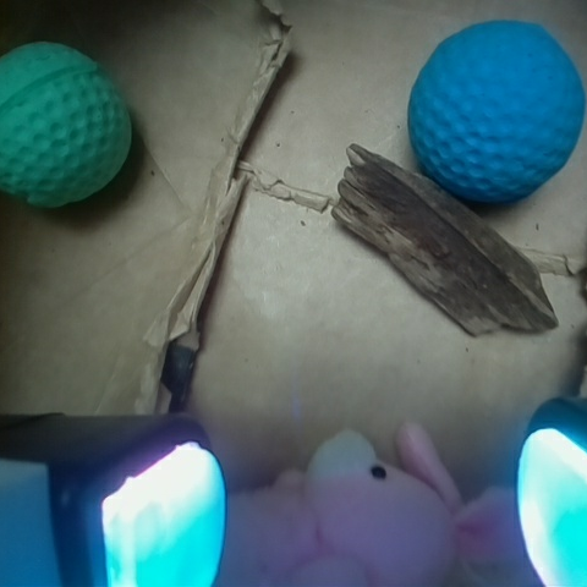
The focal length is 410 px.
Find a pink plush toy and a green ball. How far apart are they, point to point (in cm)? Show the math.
Pink plush toy: pixel (368, 520), depth ~ 8.5 cm
Green ball: pixel (51, 124), depth ~ 8.5 cm
Difference in the image plane ~ 11.2 cm
Depth difference = 8.5 - 8.5 = 0.0 cm
Distance = sqrt(difference in the image plane**2 + depth difference**2) = sqrt(11.2**2 + 0.0**2) = 11.2 cm
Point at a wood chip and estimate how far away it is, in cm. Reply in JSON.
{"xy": [443, 243], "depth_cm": 10.1}
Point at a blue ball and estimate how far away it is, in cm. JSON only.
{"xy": [498, 110], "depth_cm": 7.9}
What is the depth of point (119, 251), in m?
0.12
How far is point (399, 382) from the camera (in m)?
0.12
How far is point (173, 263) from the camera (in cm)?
11.5
